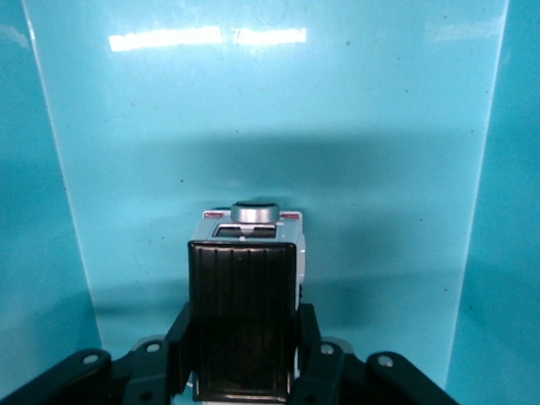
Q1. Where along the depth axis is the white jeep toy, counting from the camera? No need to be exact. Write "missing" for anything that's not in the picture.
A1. 13 centimeters

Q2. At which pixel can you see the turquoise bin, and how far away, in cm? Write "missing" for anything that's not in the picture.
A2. column 270, row 110, 16 centimeters

